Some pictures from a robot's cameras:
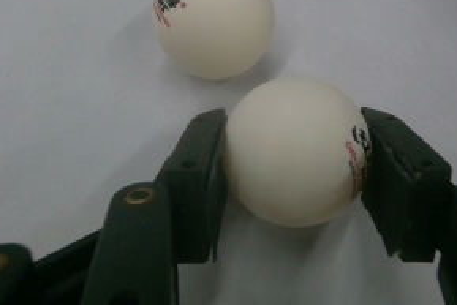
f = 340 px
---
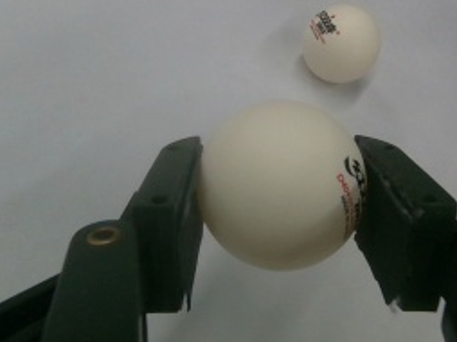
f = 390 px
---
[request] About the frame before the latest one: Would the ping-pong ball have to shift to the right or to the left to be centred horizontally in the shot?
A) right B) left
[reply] B
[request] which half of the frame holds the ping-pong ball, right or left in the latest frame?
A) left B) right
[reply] B
